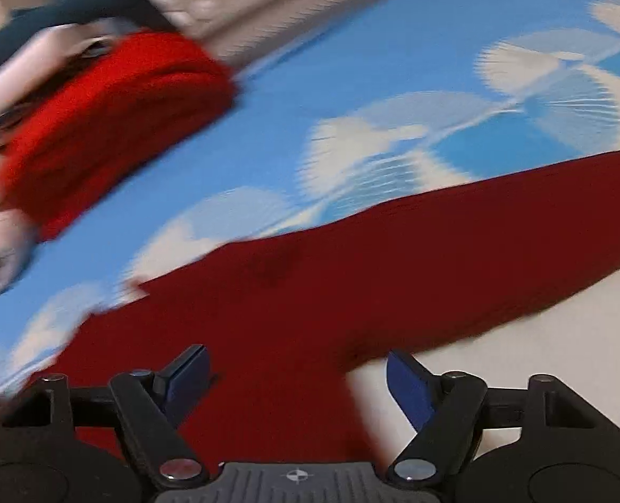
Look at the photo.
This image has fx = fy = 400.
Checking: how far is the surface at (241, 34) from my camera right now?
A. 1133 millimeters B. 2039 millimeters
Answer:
A
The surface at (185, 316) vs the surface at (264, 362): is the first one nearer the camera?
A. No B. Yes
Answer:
A
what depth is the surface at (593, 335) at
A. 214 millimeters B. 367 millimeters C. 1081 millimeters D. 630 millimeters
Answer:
A
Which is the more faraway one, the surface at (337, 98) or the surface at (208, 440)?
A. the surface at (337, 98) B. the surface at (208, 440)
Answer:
A
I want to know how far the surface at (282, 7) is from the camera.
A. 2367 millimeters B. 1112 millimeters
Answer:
B
